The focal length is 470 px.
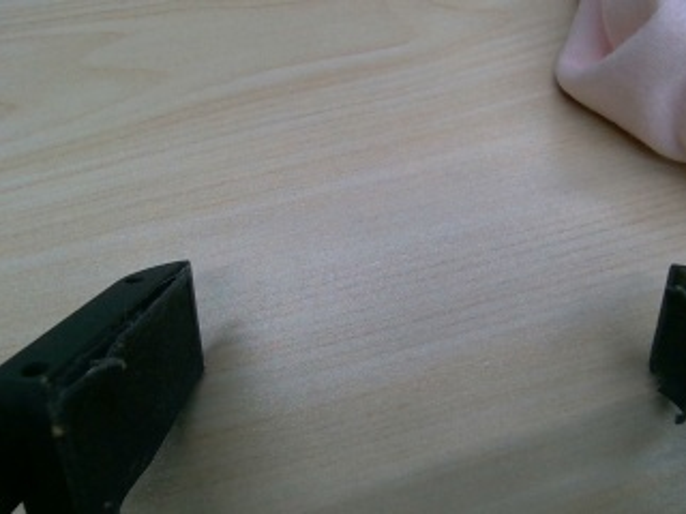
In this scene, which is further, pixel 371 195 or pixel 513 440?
pixel 371 195

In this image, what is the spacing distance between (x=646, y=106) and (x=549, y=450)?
80mm

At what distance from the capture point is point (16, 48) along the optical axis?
0.487 ft

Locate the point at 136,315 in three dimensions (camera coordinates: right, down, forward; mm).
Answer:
(-31, 9, 73)

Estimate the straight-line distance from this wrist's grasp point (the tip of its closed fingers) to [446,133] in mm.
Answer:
42

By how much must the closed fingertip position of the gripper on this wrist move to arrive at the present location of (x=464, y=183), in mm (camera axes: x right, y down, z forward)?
(11, -26, 2)

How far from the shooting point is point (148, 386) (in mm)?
74

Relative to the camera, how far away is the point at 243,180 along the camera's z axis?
12.0 centimetres

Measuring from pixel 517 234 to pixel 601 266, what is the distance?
0.020 meters

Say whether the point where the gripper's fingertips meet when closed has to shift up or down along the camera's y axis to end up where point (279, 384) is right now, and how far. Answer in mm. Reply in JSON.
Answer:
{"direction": "down", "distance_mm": 19}

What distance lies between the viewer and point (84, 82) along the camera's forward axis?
0.460 ft

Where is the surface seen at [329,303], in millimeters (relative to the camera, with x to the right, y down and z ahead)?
(-3, 10, 104)

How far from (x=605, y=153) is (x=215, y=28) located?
120 mm

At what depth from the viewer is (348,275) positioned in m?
0.107

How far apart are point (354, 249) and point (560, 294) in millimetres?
48

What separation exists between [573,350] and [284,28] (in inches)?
4.82

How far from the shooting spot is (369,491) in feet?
0.285

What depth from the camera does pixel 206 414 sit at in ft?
0.315

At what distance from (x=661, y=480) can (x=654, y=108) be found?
80 millimetres

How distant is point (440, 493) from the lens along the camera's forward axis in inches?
3.36

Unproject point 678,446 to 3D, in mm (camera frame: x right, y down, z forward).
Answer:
(65, 37, 84)

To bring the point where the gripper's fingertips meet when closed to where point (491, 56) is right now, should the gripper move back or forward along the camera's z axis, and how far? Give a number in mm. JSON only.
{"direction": "forward", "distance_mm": 21}

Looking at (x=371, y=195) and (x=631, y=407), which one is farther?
(x=371, y=195)

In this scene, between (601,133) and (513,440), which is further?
(601,133)

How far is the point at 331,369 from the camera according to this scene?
0.098 metres
